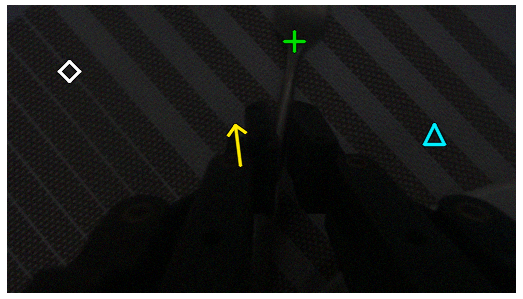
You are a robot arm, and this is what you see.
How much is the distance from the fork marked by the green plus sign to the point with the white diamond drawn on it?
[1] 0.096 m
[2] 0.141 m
[1]
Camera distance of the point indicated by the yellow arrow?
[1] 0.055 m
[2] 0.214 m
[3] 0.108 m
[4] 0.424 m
[3]
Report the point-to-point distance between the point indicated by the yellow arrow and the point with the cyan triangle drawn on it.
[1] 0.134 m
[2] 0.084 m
[2]
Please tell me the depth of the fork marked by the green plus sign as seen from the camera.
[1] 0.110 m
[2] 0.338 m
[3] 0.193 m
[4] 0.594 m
[1]
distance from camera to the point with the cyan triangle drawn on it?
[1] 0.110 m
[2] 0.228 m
[1]
